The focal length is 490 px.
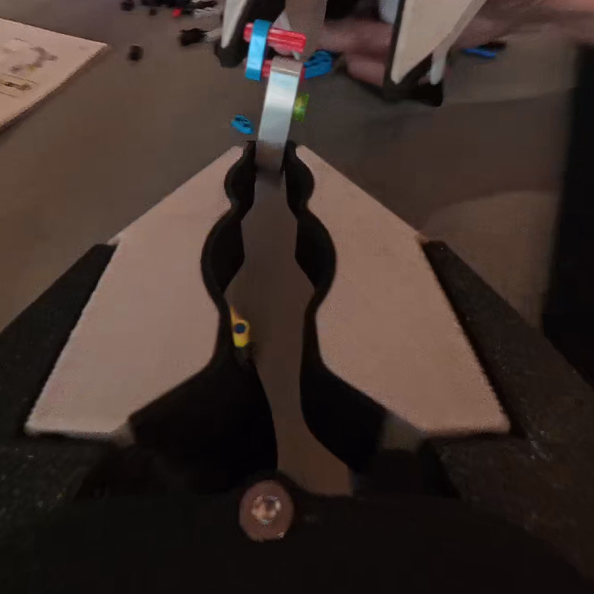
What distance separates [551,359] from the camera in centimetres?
7.8

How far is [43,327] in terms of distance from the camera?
0.254 ft

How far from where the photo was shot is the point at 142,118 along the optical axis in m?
0.278

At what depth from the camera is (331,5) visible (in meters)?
0.181

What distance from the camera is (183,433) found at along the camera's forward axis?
2.94 inches

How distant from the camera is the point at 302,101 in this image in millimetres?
124

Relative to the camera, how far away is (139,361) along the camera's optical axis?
0.074 metres

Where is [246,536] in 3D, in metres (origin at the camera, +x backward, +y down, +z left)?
(-0.056, 0.023, 0.005)

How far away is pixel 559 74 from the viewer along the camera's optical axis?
0.313 m

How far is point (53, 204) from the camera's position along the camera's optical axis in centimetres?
24.1
